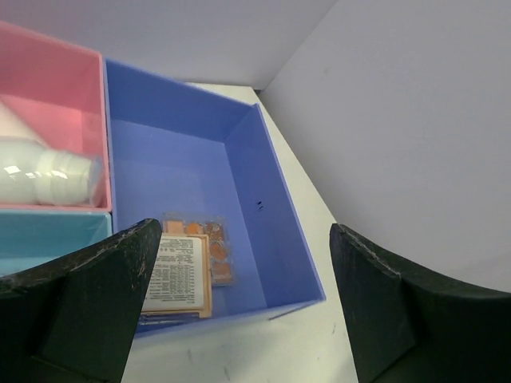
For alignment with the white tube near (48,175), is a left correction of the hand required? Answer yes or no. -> Yes.
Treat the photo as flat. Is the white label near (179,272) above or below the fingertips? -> Below.
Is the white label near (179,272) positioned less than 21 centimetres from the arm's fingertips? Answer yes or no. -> Yes.
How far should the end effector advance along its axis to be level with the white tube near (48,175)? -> ~3.3 centimetres.
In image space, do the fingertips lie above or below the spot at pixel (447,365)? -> Above.
